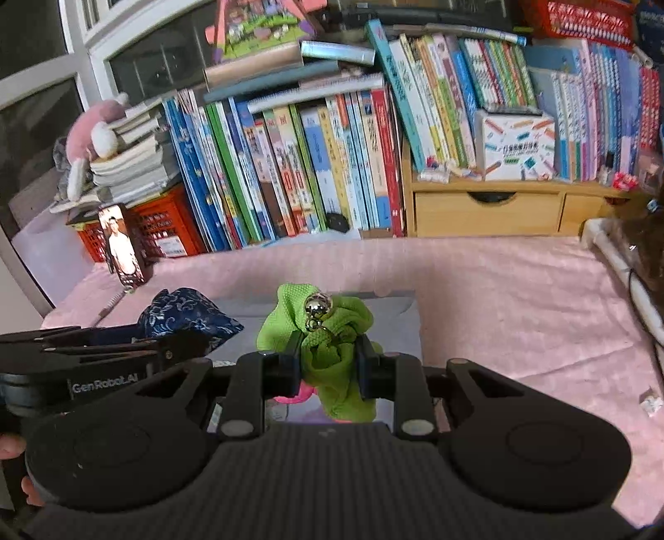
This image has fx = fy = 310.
Operator: Tell me the distance from the viewpoint to the green cloth pouch at pixel (328, 345). Roughly is fine. Answer in a sentence.
Robot: The green cloth pouch at pixel (328, 345) is at a depth of 5 in.
Operator: Tell me the distance between the camera and the point at (188, 29). Roughly is fine. Answer in a sentence.
Robot: The point at (188, 29) is at a depth of 21 in.
Operator: How far back from the lens is the point at (265, 147)? Roughly is fine. Answer in a sentence.
Robot: The photo places the point at (265, 147) at a depth of 18 in.
